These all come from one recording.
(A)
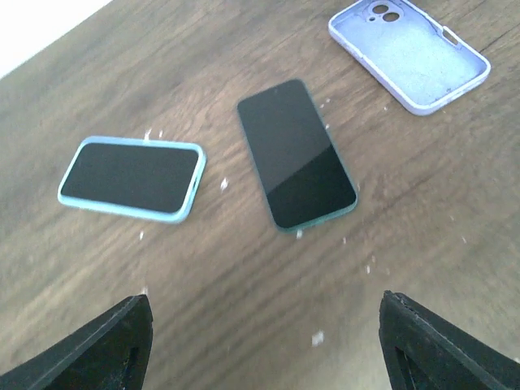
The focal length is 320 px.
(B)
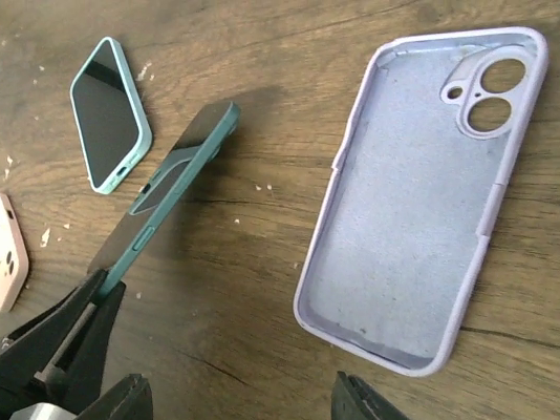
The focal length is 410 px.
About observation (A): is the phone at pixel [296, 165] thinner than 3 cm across no
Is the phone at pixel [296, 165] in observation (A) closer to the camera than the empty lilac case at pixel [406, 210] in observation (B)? no
